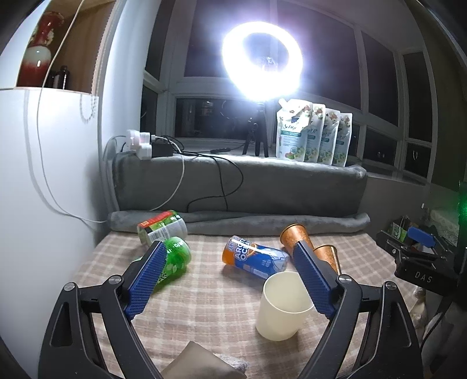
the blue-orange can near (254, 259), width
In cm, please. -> 6.0
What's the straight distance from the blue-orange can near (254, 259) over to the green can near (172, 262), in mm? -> 152
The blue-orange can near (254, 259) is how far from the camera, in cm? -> 31.9
